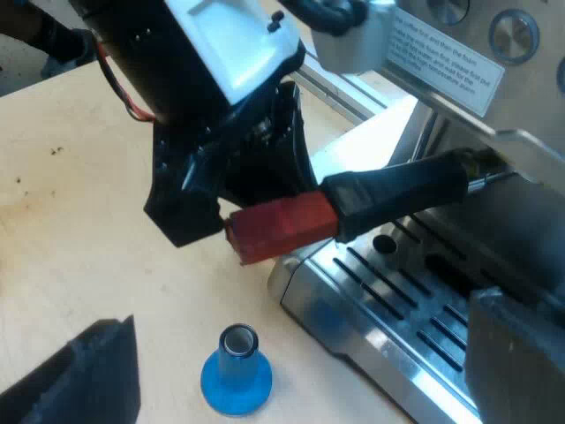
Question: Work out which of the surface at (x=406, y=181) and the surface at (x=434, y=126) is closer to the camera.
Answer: The surface at (x=406, y=181).

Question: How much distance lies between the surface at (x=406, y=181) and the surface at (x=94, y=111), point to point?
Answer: 388 mm.

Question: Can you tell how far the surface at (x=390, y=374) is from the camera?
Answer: 360 mm.

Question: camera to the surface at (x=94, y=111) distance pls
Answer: 552 mm.

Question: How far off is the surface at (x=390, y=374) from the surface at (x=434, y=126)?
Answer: 177 mm.

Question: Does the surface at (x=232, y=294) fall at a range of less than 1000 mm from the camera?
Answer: Yes.

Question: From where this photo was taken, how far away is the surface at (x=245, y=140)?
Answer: 226 mm.

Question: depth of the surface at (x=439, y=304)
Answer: 383 mm.

